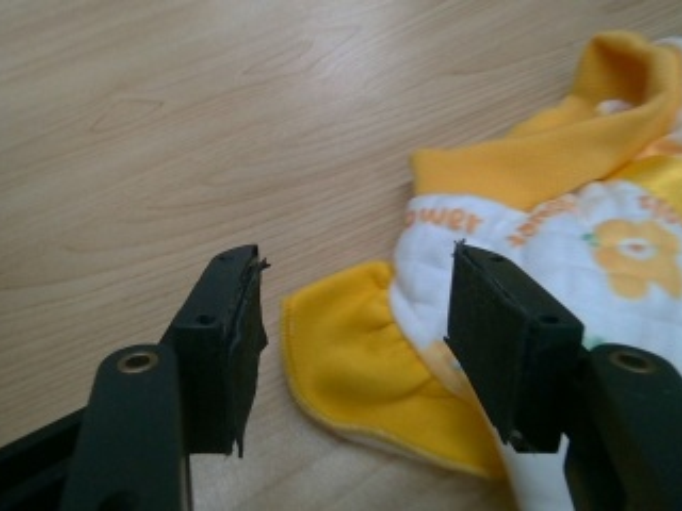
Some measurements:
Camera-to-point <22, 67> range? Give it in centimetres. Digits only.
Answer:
20.2
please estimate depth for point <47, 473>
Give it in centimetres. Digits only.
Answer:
5.9
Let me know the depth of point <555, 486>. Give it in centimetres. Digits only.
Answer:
8.9
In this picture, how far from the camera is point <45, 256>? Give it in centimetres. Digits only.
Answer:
15.2
